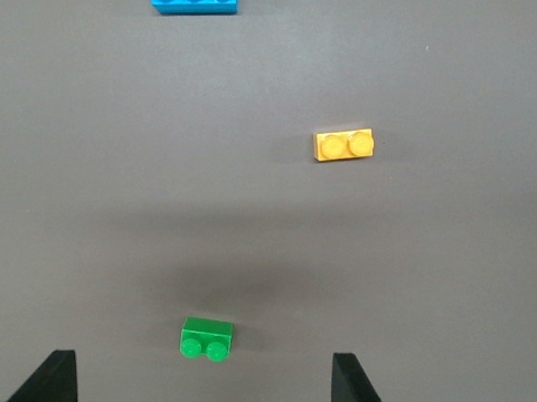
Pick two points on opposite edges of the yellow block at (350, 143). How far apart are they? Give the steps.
Actual size ≈ 6.3 cm
Endpoints: (315, 147), (373, 142)
Size in the image = √((373 − 315)² + (147 − 142)²) = 58 px
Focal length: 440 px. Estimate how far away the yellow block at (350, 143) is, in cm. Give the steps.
Depth = focal length × actual size / size in the image = 440 × 6.3 / 58 = 47.8 cm
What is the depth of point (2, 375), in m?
0.607
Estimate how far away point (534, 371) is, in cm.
57.6
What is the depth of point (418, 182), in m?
0.534
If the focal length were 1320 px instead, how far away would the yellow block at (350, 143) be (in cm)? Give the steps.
Depth = focal length × actual size / size in the image = 1320 × 6.3 / 58 = 143.4 cm
